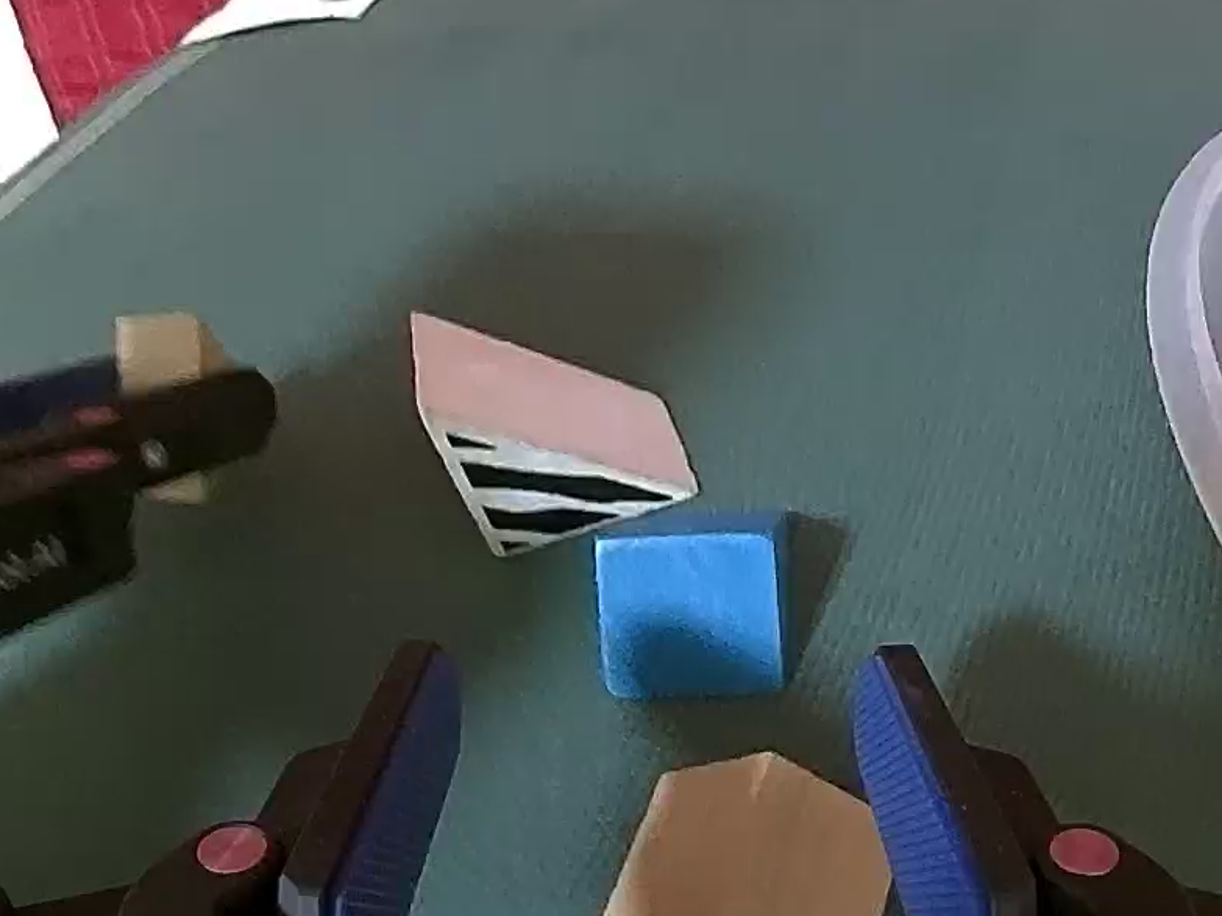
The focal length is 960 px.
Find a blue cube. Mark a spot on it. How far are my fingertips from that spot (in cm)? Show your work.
Where the fingertips would meet: at (658, 677), depth ≈ 12.9 cm
Blue cube: at (693, 612), depth ≈ 15.1 cm
Forward = object depth - fingertip depth = 15.1 - 12.9 = 2.2 cm
Right of the fingertips ≈ 0.6 cm
Down from the fingertips ≈ -0.5 cm
Total distance = √(forward² + right² + down²) = √(2.2² + 0.6² + (-0.5)²) = 2.3 cm
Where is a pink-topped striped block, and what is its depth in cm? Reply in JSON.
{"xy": [547, 448], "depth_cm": 17.1}
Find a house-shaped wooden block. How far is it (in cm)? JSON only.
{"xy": [745, 879], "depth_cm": 11.5}
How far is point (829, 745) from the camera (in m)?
0.142
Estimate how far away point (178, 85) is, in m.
0.454
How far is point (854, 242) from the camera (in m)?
0.232
